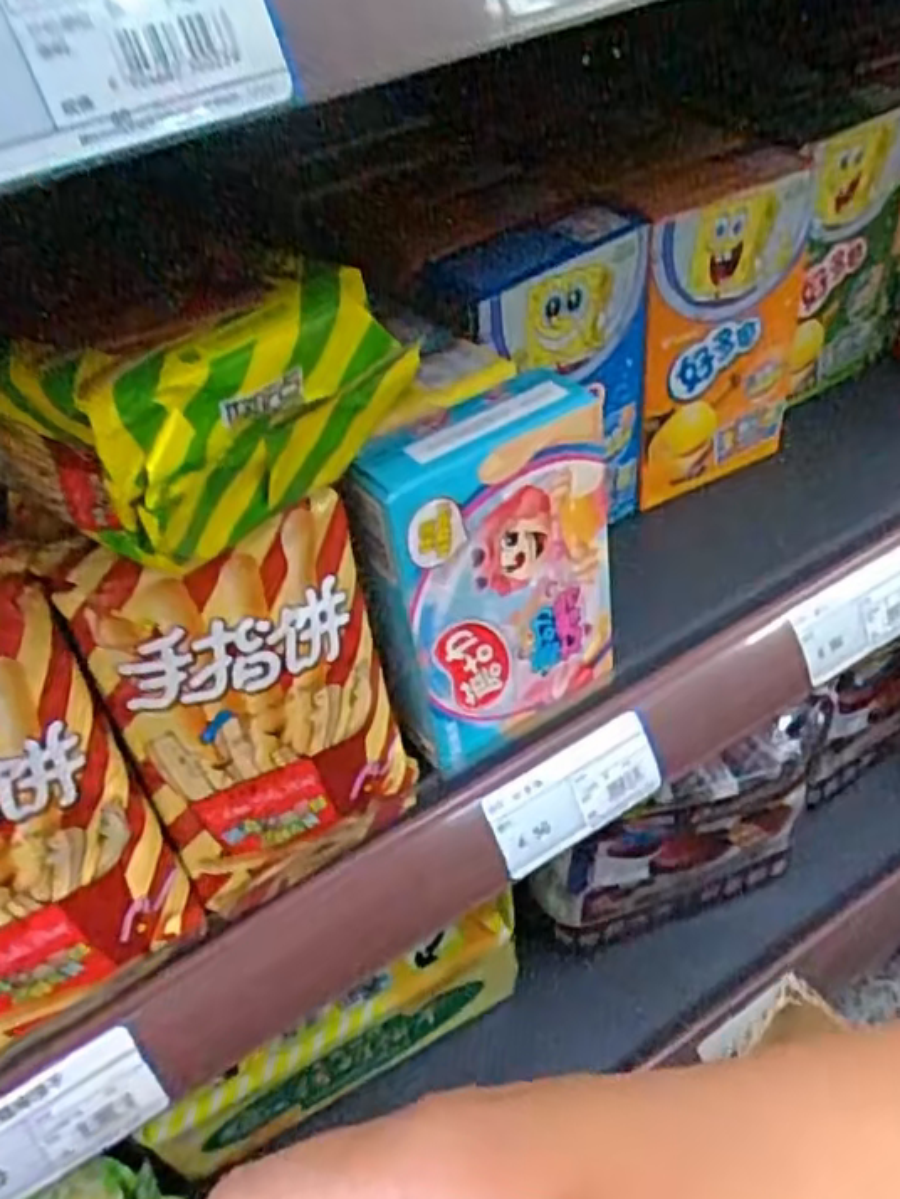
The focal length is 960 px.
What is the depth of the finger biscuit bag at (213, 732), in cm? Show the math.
Endpoints: (96, 547), (267, 901)
Physical size ≈ 12.6 cm
Apparent size = √((267 − 96)² + (901 − 547)²) = 393 px
Depth = focal length × physical size / apparent size = 960 × 12.6 / 393 = 30.8 cm
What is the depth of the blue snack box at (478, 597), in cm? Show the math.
Endpoints: (481, 396), (478, 760)
Physical size ≈ 13.4 cm
Apparent size = √((481 − 478)² + (760 − 396)²) = 364 px
Depth = focal length × physical size / apparent size = 960 × 13.4 / 364 = 35.3 cm
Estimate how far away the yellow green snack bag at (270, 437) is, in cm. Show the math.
Endpoints: (102, 542), (416, 346)
Physical size ≈ 9.3 cm
Apparent size = √((416 − 102)² + (542 − 346)²) = 370 px
Depth = focal length × physical size / apparent size = 960 × 9.3 / 370 = 24.1 cm
